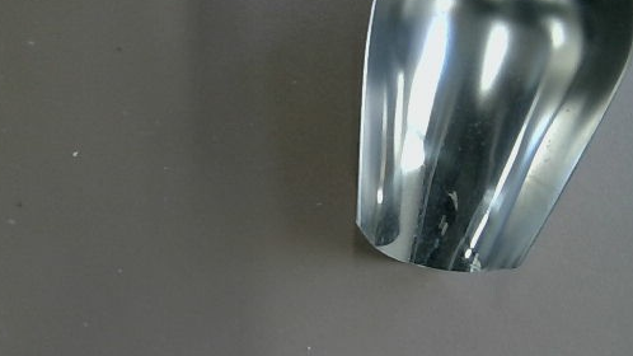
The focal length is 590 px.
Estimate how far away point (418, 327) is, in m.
0.262
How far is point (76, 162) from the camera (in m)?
0.260
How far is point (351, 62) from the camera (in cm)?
25.8
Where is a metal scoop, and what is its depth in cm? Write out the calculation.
Position in the image: (497, 90)
Edges: (362, 66), (612, 98)
Span in pixels = √((612 - 362)² + (98 - 66)²) = 252 px
Real span ≈ 9.7 cm
Depth = focal length × real span / span in pixels = 590 × 9.7 / 252 = 22.7 cm
